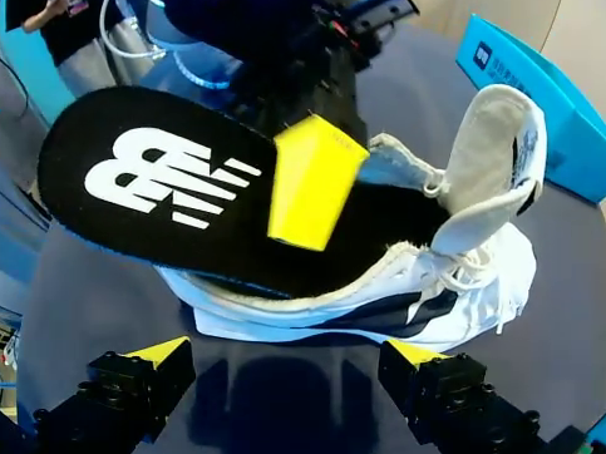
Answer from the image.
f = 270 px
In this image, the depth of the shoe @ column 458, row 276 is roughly 110 millimeters.
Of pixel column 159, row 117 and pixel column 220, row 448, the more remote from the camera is pixel column 220, row 448.
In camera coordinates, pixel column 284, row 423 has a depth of 147 millimeters.
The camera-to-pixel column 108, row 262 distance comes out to 198 millimeters.
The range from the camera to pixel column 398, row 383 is 91 millimeters.
